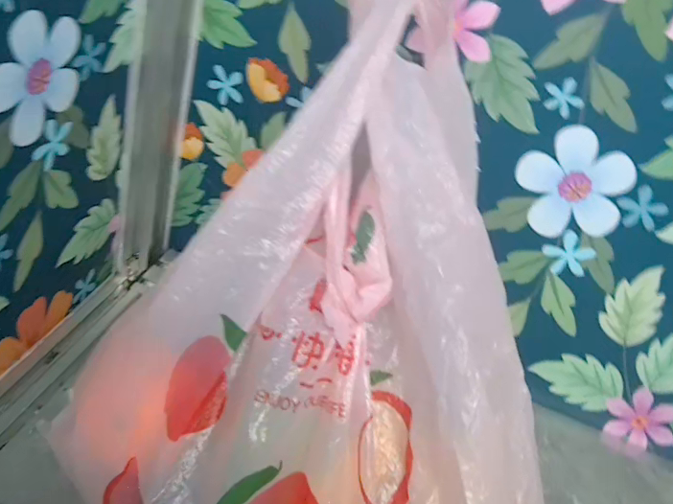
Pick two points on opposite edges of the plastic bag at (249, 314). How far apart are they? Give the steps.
Physical size: about 21.4 cm
Edge pixels: (107, 333), (500, 283)
Size in pixels = sqrt((500 - 107)^2 + (333 - 283)^2) = 396 px
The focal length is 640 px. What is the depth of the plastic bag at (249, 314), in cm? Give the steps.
Depth = focal length * physical size / size in pixels = 640 * 21.4 / 396 = 34.6 cm
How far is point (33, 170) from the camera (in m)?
0.469
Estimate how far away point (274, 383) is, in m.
0.331
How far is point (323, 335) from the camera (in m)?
0.335
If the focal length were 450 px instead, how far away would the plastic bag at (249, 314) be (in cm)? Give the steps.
Depth = focal length * physical size / size in pixels = 450 * 21.4 / 396 = 24.3 cm
